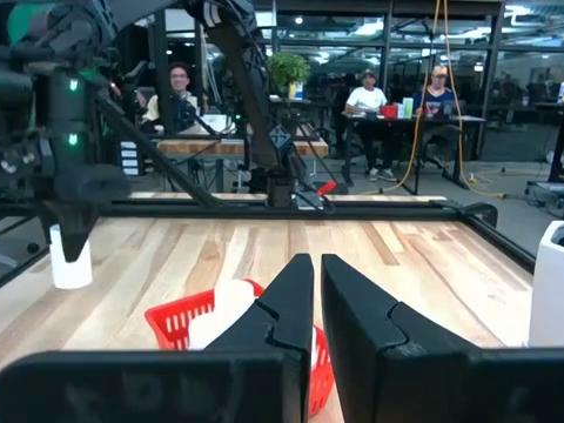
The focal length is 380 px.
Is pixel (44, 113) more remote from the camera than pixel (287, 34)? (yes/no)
no
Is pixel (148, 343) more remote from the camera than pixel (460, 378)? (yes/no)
yes
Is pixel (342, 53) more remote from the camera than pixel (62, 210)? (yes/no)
yes
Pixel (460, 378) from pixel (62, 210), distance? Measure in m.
about 0.454 m
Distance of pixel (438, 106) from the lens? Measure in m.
about 3.934 m
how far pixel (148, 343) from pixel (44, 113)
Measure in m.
about 0.261 m
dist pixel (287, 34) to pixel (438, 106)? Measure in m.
about 1.878 m
